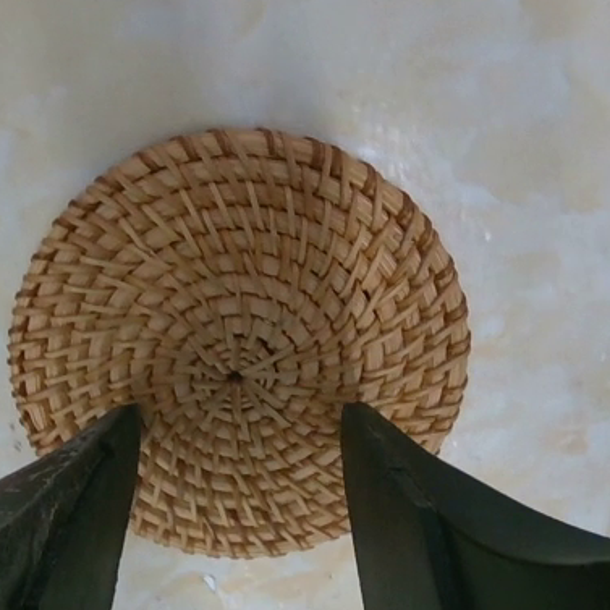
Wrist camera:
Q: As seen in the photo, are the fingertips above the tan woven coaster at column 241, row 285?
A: no
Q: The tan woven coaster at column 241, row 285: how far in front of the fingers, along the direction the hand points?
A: 0.017 meters
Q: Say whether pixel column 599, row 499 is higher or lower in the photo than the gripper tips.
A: lower
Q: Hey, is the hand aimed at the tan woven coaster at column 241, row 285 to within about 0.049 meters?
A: yes
